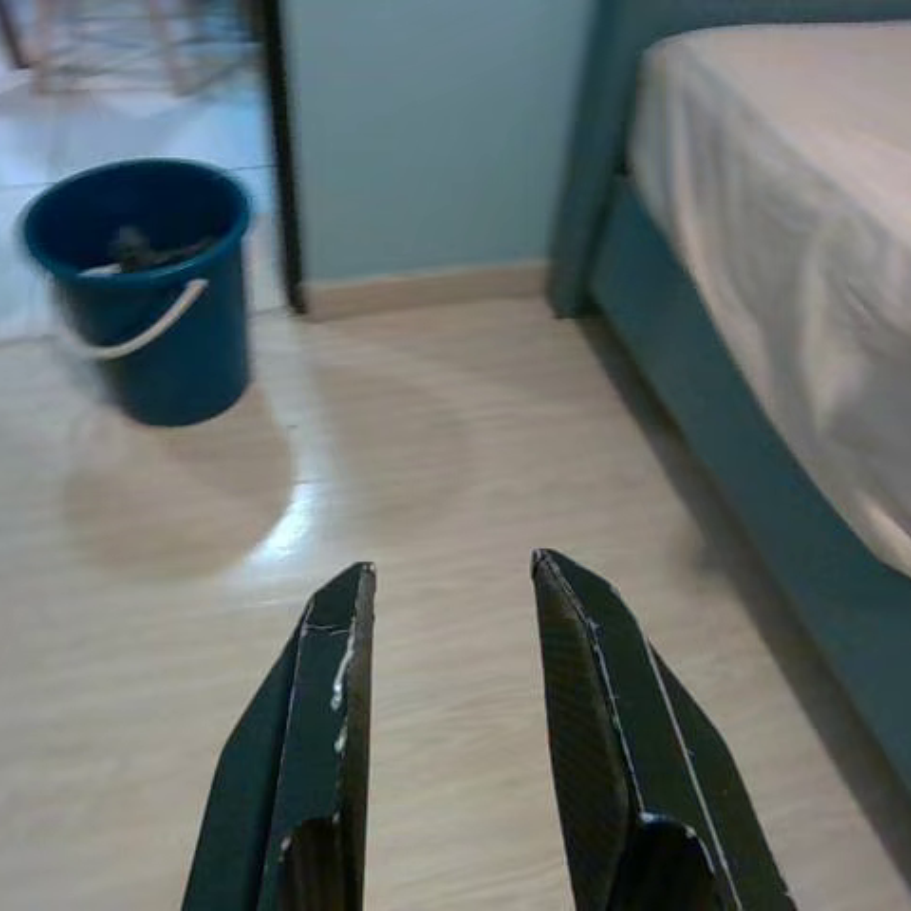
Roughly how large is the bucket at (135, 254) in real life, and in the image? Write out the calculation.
Actual size ~ 33.9 cm
Edge pixels: (135, 160), (135, 418)
Size in the image = 418 - 160 = 258 px
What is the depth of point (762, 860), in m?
0.065
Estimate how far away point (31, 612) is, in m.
0.884
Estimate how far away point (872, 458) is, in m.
0.651
